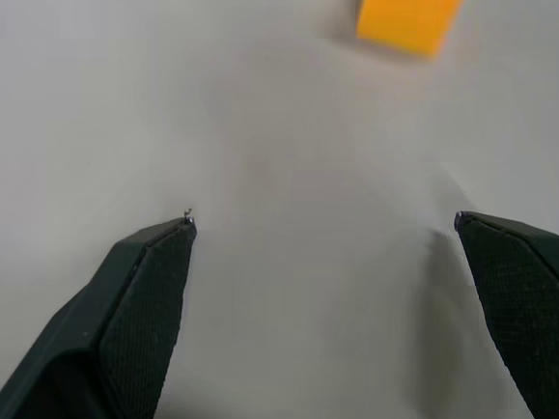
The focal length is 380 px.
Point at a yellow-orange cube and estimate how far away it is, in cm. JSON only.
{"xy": [411, 11], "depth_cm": 12.3}
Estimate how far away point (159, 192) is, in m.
0.110
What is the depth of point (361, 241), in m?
0.107
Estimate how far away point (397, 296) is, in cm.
10.0
